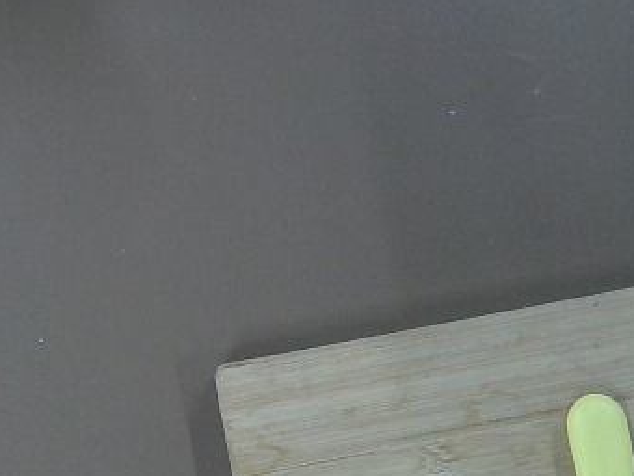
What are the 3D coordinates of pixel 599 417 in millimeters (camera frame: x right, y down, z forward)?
(100, 64, 309)

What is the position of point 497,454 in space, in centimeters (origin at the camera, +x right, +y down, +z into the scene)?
(6.4, 7.7, 30.8)

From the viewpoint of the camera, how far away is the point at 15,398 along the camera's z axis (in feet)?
1.014

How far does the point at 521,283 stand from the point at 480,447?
6.8 centimetres

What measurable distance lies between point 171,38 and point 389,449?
0.593 ft

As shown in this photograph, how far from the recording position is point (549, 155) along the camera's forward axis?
35.3cm

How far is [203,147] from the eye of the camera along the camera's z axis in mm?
339

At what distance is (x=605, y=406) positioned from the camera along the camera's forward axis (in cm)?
31.0

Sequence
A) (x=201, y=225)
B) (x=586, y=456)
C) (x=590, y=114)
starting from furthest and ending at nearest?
(x=590, y=114)
(x=201, y=225)
(x=586, y=456)

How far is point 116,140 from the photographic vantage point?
1.103ft

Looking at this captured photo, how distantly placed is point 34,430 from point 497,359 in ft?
0.561

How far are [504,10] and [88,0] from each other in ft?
0.550

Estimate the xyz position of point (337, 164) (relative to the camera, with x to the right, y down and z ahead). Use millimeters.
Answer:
(8, -28, 343)

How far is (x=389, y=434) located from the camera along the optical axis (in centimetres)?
30.6

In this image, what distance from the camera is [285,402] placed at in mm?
305

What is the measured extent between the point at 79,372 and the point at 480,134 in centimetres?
18.1

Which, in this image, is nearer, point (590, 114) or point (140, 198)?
point (140, 198)

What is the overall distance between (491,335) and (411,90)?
104mm

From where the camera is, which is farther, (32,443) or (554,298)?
(554,298)

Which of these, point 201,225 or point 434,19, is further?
point 434,19

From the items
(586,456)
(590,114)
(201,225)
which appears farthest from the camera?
(590,114)

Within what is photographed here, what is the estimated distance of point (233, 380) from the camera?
30.5 cm

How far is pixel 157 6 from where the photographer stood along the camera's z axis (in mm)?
351
